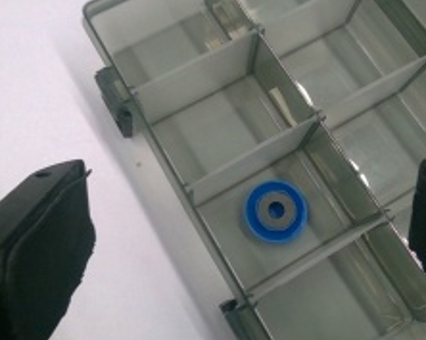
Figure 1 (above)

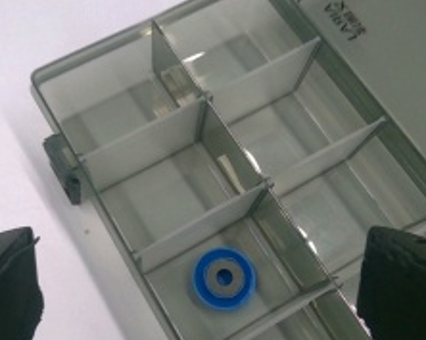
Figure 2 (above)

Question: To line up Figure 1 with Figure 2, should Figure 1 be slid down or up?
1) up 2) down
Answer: 2)

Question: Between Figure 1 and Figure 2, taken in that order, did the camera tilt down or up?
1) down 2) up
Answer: 2)

